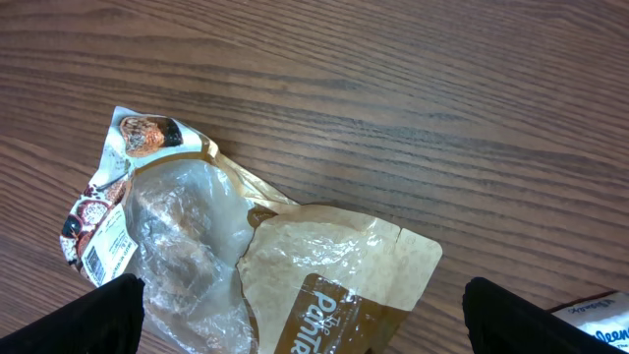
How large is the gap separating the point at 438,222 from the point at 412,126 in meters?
0.07

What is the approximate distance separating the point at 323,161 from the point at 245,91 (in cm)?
7.5

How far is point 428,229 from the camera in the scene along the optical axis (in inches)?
8.25

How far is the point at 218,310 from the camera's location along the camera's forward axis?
0.621ft

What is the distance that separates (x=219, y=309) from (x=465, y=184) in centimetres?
17.3

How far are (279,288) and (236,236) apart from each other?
4.2cm

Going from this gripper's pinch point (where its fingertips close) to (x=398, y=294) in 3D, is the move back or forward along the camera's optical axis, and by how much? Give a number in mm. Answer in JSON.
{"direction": "forward", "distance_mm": 83}

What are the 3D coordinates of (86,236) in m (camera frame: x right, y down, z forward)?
(-0.144, 0.039, 0.202)

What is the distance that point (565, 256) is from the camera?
7.90 inches

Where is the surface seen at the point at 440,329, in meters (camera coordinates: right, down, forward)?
(0.084, 0.101, 0.207)

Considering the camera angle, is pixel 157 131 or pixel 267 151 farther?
pixel 267 151

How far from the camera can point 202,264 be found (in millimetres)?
193

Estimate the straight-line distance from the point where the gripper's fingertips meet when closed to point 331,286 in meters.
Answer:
0.09

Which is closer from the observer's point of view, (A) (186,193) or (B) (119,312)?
(B) (119,312)

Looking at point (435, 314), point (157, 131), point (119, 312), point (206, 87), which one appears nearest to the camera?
point (119, 312)

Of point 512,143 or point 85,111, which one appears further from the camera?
point 85,111

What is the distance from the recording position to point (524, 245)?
203mm

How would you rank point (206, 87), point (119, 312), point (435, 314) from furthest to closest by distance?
point (206, 87)
point (435, 314)
point (119, 312)

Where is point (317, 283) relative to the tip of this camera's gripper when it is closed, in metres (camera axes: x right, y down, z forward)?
(0.004, 0.027, 0.086)

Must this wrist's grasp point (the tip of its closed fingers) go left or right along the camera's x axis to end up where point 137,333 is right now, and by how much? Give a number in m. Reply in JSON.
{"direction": "left", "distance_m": 0.051}

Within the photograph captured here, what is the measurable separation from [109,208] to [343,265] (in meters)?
0.15

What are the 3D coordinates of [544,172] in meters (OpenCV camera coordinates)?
(0.150, -0.002, 0.204)

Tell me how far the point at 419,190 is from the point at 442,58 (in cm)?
9.0

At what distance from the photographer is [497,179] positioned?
206 mm

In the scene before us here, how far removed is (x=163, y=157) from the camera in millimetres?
187

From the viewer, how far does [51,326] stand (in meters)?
0.06

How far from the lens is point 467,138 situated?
0.21 m
